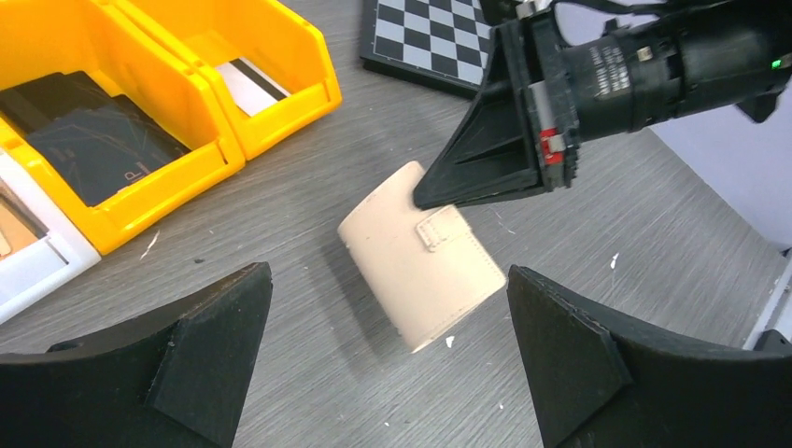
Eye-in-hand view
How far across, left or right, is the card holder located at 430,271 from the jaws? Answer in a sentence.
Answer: Lining my fingers up with the card holder located at 430,271 takes a sideways move of 2.5 cm to the right.
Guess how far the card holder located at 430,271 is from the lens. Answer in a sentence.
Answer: The card holder located at 430,271 lies at roughly 25.5 cm from the camera.
